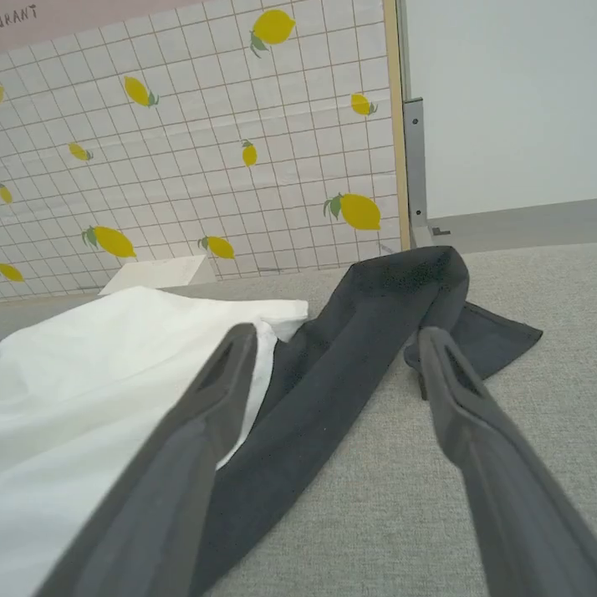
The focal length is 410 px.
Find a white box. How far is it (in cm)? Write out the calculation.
Location: (159, 274)
Opposite edges: (110, 279), (212, 268)
Size in pixels = √((212 - 110)² + (279 - 268)²) = 103 px
Physical size ≈ 24.2 cm
Depth = focal length · physical size / size in pixels = 410 · 24.2 / 103 = 96.3 cm
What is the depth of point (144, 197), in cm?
89.0
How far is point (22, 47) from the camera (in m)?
0.723
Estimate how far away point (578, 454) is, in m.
0.217
